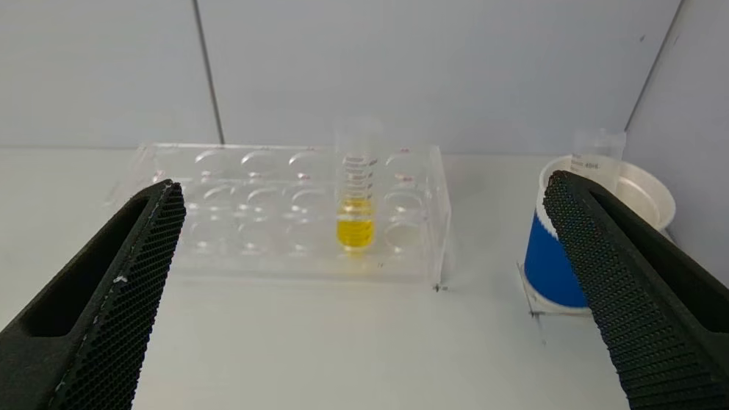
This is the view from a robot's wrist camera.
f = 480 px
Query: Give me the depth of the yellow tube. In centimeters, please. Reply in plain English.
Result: The distance between the lens and the yellow tube is 32.5 cm.
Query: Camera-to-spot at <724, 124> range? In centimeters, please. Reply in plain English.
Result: The range from the camera to the spot at <724, 124> is 36.2 cm.
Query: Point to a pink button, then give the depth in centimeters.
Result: This photo doesn't show any pink button.
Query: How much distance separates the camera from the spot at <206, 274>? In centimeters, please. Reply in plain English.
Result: The depth of the spot at <206, 274> is 36.2 cm.
